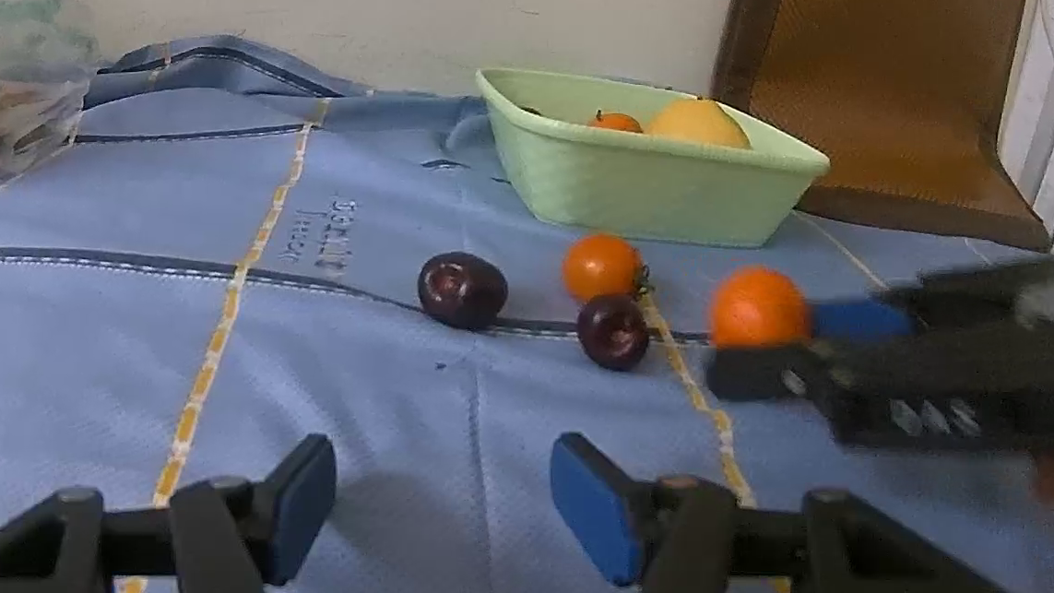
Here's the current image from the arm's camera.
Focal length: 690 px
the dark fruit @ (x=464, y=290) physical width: 2.9 cm
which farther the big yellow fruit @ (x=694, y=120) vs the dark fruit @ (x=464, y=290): the big yellow fruit
